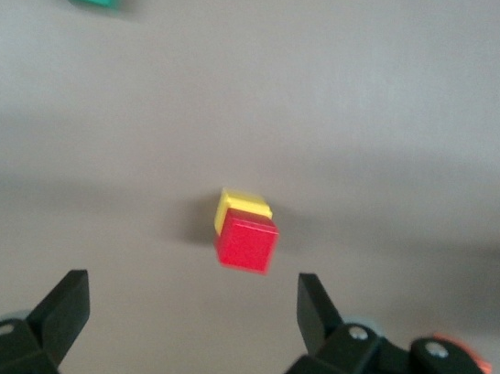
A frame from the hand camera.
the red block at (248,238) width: 0.057m
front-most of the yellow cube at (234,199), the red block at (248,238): the red block
